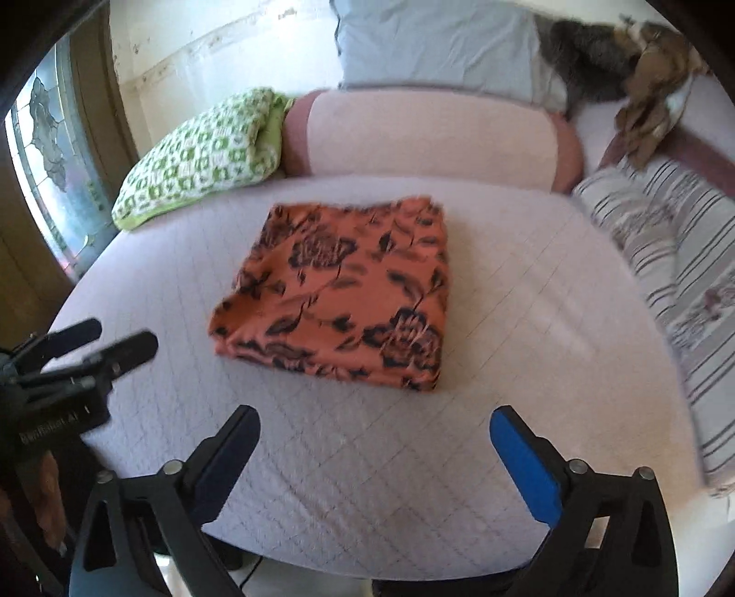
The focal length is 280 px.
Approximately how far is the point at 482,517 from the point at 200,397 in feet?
0.979

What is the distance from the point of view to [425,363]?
0.230 metres

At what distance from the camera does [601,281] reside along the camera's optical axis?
1.015 feet

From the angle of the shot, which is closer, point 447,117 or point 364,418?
point 364,418

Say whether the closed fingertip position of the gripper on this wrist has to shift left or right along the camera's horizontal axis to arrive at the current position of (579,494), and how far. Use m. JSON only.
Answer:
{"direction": "right", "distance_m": 0.055}

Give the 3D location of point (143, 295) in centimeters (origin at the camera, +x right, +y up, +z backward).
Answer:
(-40.0, 4.3, -38.2)

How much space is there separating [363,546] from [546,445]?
6.37 inches

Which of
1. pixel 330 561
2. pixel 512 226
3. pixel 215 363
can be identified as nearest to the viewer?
pixel 330 561

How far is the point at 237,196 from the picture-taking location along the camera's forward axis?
1.874 feet

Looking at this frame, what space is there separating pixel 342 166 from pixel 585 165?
25.44 inches

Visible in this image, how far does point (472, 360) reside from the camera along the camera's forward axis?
0.260 metres

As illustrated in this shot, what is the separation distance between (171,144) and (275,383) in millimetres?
710

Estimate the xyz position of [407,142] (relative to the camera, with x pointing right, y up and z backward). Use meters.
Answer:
(0.092, 0.421, -0.567)

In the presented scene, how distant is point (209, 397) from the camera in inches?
10.46

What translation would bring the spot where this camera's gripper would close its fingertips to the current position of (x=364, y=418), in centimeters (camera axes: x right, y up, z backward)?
(-0.4, -4.8, -10.4)

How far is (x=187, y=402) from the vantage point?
26.4 cm

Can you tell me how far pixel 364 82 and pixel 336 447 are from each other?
2.646 feet

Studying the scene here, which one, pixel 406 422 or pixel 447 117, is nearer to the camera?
pixel 406 422

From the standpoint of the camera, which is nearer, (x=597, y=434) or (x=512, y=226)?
(x=597, y=434)

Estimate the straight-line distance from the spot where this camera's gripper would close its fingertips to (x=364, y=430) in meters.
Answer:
0.112

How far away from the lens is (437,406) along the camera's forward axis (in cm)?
23.3

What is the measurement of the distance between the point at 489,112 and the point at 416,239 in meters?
0.518

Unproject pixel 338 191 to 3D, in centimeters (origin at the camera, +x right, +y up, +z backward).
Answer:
(-6.4, 27.4, -55.6)

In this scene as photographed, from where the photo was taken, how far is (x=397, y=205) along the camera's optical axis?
375mm

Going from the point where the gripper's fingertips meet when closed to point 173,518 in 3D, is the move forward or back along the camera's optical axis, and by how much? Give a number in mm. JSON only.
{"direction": "back", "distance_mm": 88}

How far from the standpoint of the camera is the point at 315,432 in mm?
229

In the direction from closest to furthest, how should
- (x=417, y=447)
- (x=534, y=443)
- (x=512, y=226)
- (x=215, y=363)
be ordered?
(x=534, y=443) < (x=417, y=447) < (x=215, y=363) < (x=512, y=226)
